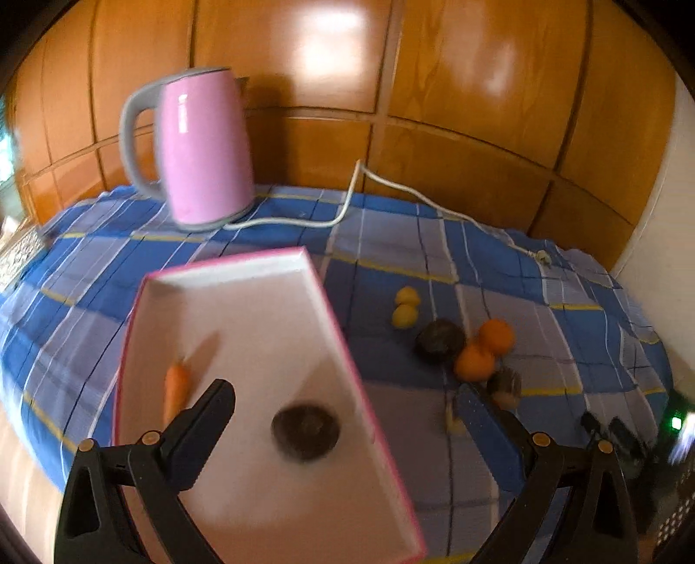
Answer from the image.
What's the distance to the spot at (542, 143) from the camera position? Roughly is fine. 0.35 metres
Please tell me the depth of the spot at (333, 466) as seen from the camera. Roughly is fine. 0.16 metres
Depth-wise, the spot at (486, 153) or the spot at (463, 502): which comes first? the spot at (463, 502)
